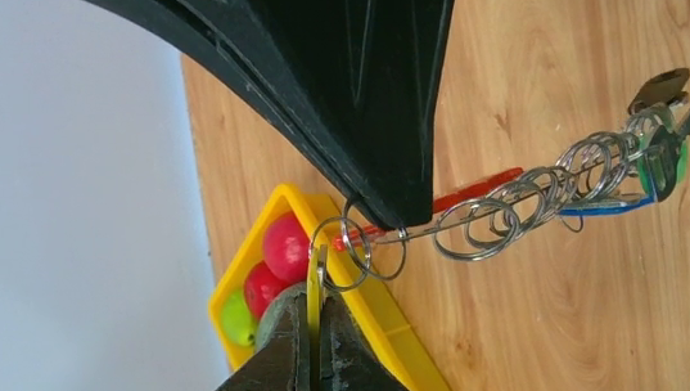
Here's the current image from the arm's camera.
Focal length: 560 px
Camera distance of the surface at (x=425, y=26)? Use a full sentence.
From where the picture was taken, the surface at (x=425, y=26) is about 146 mm away.
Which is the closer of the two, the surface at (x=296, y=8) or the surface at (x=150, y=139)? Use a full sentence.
For the surface at (x=296, y=8) versus the surface at (x=150, y=139), closer to the camera is the surface at (x=296, y=8).
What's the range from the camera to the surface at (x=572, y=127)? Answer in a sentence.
The camera's distance to the surface at (x=572, y=127) comes out to 406 mm.
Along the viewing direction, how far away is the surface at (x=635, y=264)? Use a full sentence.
Measured from the camera, the surface at (x=635, y=264) is 379 mm away.
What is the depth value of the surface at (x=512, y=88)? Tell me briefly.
The surface at (x=512, y=88) sits 439 mm from the camera.
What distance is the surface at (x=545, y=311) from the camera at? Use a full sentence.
The estimated depth of the surface at (x=545, y=311) from the camera is 427 mm.
